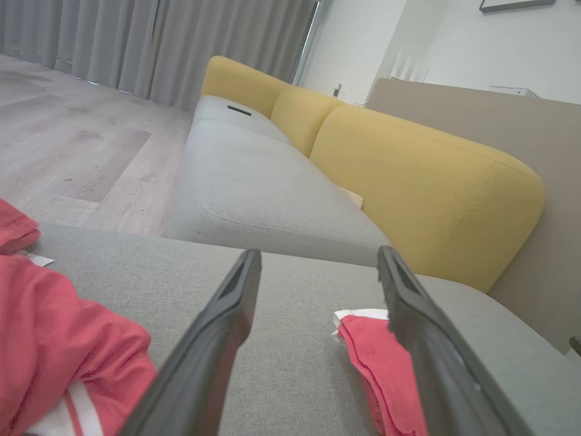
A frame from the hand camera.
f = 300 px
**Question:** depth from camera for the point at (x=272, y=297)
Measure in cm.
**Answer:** 34.9 cm, roughly.

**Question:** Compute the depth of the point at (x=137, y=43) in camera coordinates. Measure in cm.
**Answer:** Close to 309.8 cm.

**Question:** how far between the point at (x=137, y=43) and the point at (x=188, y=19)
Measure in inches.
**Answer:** 22.3 in

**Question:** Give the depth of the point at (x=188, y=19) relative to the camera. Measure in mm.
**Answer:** 3111 mm, roughly.

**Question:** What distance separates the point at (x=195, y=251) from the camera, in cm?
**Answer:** Looks like 40.9 cm.

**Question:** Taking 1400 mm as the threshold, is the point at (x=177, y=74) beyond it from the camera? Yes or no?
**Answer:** Yes.

